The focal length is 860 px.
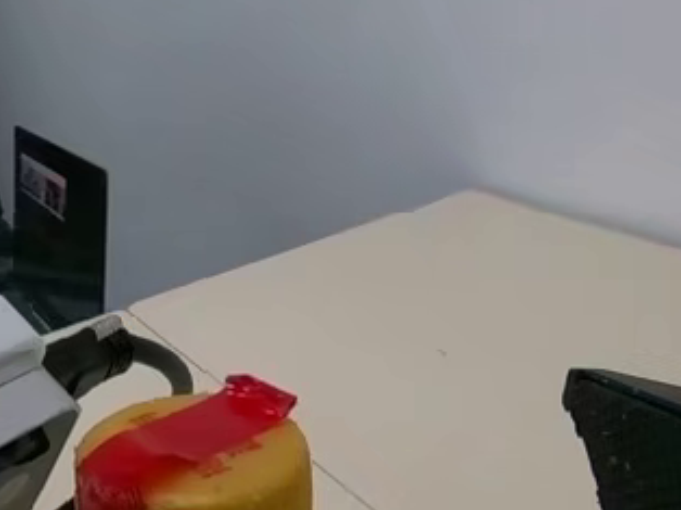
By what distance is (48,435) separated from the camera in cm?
12.8

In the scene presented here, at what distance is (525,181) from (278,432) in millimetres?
733

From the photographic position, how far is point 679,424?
84mm

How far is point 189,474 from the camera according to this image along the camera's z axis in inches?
3.47

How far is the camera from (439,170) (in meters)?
0.875

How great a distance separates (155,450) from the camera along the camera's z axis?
0.092 meters

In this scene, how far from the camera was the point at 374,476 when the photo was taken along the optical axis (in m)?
0.460

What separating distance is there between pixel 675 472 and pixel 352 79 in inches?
34.00

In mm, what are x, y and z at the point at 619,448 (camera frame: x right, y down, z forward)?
(29, 21, 96)

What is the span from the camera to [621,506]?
0.095 metres

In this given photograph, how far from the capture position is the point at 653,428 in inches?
3.50

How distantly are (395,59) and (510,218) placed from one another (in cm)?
20.7

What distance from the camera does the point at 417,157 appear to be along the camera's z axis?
34.98 inches

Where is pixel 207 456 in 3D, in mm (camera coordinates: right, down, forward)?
(-15, 22, 91)

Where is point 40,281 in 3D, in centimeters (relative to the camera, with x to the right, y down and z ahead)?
(-34.0, 2.8, 93.0)
